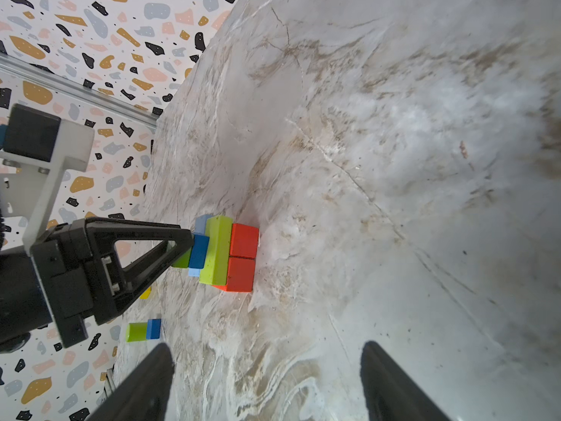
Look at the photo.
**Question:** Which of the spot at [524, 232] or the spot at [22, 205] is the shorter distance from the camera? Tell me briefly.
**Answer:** The spot at [524, 232].

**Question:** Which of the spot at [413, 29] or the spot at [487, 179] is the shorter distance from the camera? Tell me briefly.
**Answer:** The spot at [487, 179].

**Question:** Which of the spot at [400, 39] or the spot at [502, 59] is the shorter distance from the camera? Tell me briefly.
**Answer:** The spot at [502, 59].

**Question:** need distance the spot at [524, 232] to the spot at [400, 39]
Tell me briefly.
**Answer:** Close to 13.5 cm.

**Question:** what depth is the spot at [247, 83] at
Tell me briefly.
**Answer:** The depth is 34.9 cm.

